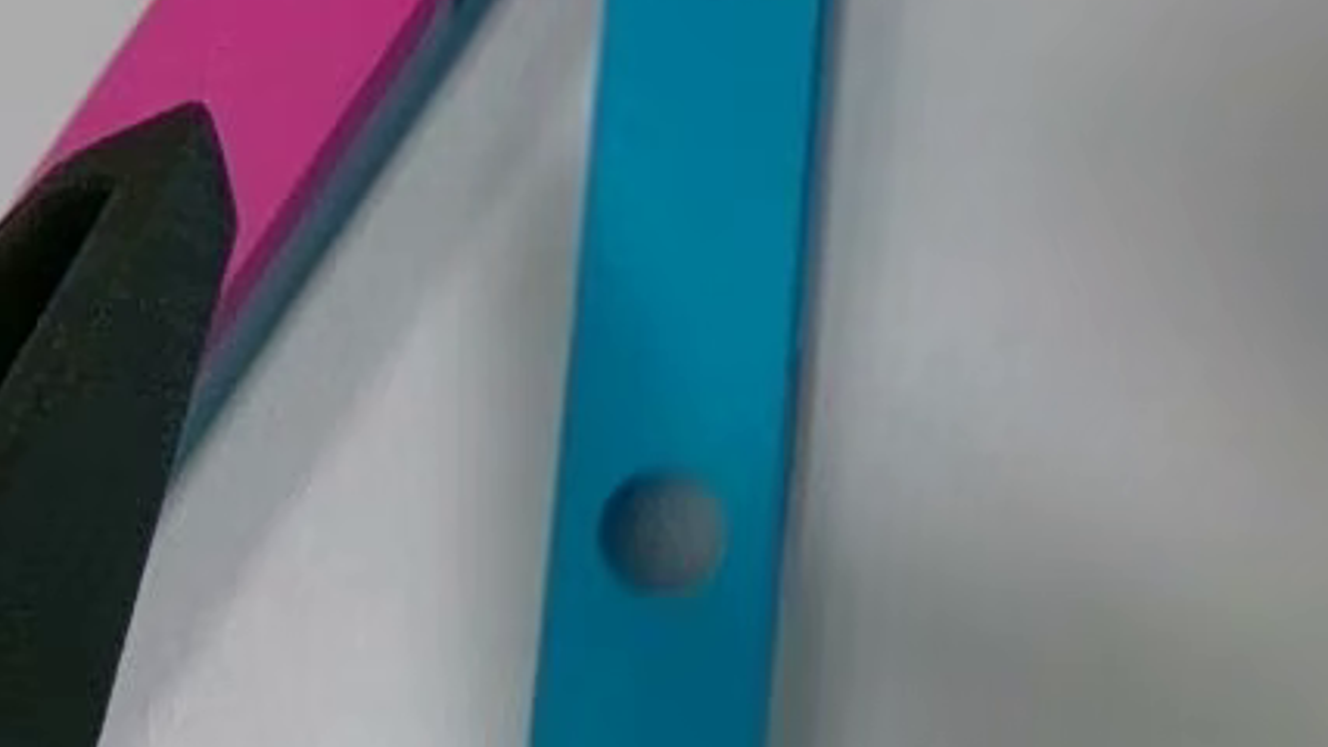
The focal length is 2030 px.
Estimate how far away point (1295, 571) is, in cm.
16.3
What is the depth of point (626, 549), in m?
0.162
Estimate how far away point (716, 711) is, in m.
0.156
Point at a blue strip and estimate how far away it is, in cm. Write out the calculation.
Pixel: (701, 150)
Opposite edges: (547, 563), (779, 587)
Size in pixels = √((779 - 547)² + (587 - 563)²) = 233 px
True size ≈ 1.8 cm
Distance from the camera = focal length × true size / size in pixels = 2030 × 1.8 / 233 = 15.7 cm
